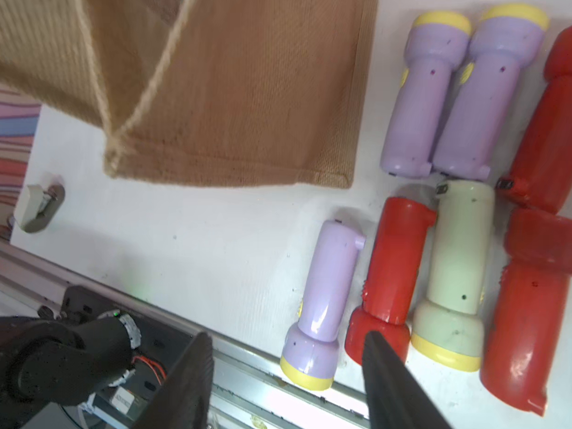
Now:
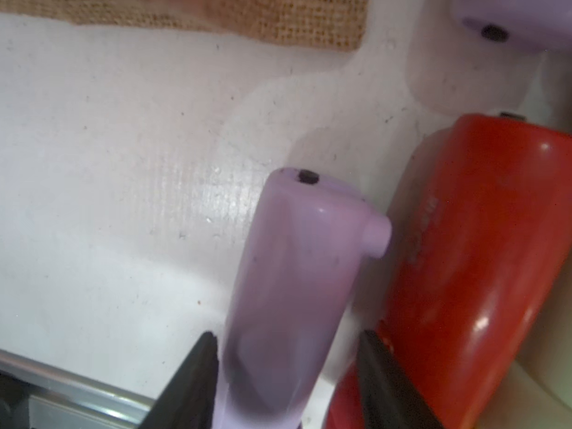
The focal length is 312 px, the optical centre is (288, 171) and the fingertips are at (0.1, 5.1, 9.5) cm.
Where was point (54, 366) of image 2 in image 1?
[216, 331]
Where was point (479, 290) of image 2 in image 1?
[389, 259]
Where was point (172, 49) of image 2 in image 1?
[281, 189]
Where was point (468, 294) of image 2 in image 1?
[385, 262]
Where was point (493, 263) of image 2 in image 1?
[393, 249]
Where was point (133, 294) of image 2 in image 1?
[263, 286]
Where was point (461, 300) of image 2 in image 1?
[383, 265]
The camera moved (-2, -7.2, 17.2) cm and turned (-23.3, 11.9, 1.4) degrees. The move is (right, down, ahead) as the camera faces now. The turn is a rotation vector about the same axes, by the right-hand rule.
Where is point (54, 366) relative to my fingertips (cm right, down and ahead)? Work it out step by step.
Match in image 1: (216, 331)
Lens distortion: small
Without the rotation = (216, 331) rotated by (23.3, -11.9, -1.4) degrees = (158, 199)
Parallax in y = 199 − 366 = -167 px
Pixels from centre = 199 − 171 = 28 px
Depth = (focal length × move down − pixels from centre × move ahead) / parallax = (312 × (-7.2) − 28 × 17.2) / (-167) = (-2246.4 − 481.6) / (-167) = -2728 / (-167) = 16.3 cm
Right of the camera ≈ -12.2 cm
Down from the camera ≈ 9.5 cm
Offset = (right, down, depth) − fingertips = (-12.2, 9.5, 16.3) − (0.1, 5.1, 9.5) = (-12.3, 4.4, 6.8) cm
Between the fingers? no
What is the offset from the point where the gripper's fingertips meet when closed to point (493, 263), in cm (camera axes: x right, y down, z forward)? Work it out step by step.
Match in image 1: (393, 249)
Lens distortion: small
Without the rotation = (393, 249) rotated by (23.3, -11.9, -1.4) degrees = (323, 117)
Parallax in x = 323 − 493 = -170 px
Pixels from centre = 323 − 288 = 35 px
Depth = (focal length × move right − pixels from centre × move ahead) / parallax = (312 × (-2) − 35 × 17.2) / (-170) = (-624 − 602) / (-170) = -1226 / (-170) = 7.2 cm
Right of the camera = (x − centre x) × depth / focal length = (493 − 288) × 7.2 / 312 = 4.7 cm
Down from the camera = (y − centre y) × depth / focal length = (263 − 171) × 7.2 / 312 = 2.1 cm
Offset = (right, down, depth) − fingertips = (4.7, 2.1, 7.2) − (0.1, 5.1, 9.5) = (4.6, -3.0, -2.3) cm
Between the fingers? no
